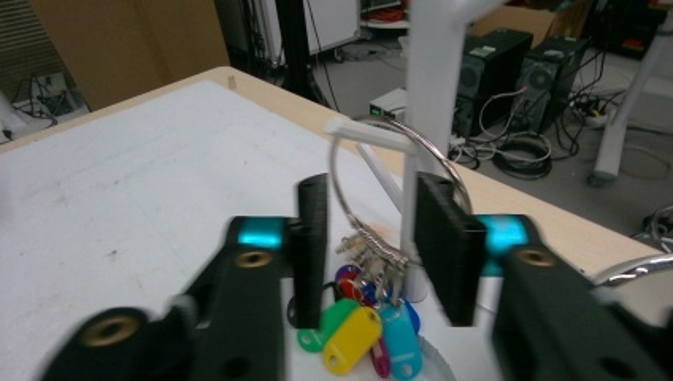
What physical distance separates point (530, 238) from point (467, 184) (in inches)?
11.83

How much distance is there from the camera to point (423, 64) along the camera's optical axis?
0.425 feet

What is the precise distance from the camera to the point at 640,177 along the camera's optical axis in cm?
130.3

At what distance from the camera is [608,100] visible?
1625mm

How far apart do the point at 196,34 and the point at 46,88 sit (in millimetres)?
854

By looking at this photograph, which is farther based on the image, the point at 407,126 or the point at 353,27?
the point at 353,27

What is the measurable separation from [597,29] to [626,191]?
139.8 cm

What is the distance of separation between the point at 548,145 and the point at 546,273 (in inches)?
64.90

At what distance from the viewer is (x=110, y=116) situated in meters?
0.519

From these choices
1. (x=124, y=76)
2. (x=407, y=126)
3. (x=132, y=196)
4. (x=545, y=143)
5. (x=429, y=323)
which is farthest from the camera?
(x=124, y=76)

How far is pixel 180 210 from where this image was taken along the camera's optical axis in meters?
0.342

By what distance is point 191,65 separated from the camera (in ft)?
5.994

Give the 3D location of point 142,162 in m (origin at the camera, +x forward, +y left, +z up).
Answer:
(0.413, 0.234, 0.033)

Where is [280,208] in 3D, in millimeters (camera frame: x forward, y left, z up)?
(330, 54, -18)

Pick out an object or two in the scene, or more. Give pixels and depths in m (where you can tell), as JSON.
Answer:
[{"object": "coloured key tags", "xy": [357, 334], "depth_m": 0.196}, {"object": "large wire ring", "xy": [373, 183]}]

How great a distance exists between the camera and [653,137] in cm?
148.9

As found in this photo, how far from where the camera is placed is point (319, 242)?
8.3cm

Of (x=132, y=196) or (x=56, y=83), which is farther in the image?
(x=56, y=83)
